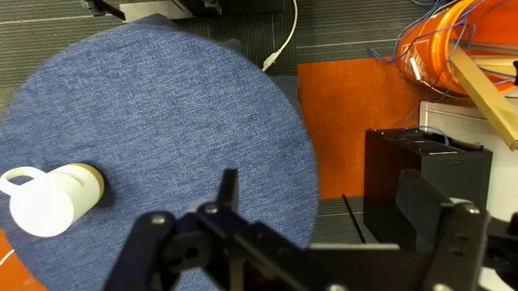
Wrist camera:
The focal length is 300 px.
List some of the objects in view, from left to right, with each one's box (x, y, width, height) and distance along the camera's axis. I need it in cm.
1. white mug: [0, 164, 104, 73]; 43.0 cm
2. white cable: [262, 0, 36, 72]; 130.4 cm
3. wooden plank: [298, 59, 139, 140]; 138.1 cm
4. black computer case: [363, 129, 129, 122]; 95.9 cm
5. orange bucket: [396, 0, 122, 94]; 92.1 cm
6. white panel: [420, 102, 98, 189]; 109.9 cm
7. wooden plank: [450, 47, 68, 103]; 80.2 cm
8. wooden plank: [469, 42, 49, 13]; 88.5 cm
9. wooden plank: [470, 55, 48, 24]; 88.1 cm

